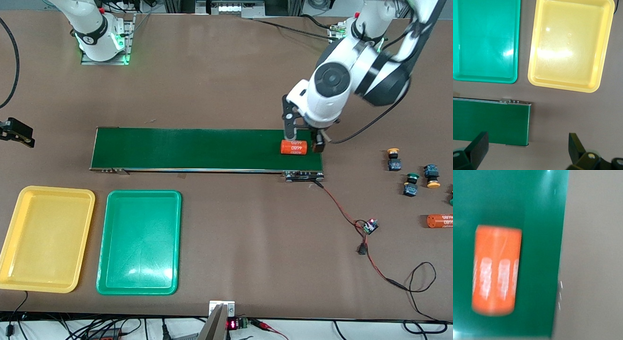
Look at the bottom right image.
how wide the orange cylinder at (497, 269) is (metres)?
0.048 metres
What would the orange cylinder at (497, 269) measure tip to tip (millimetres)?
100 millimetres
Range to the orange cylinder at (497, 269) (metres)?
0.241 metres
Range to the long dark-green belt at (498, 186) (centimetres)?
23.7 centimetres
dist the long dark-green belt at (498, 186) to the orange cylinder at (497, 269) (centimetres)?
8.6 centimetres
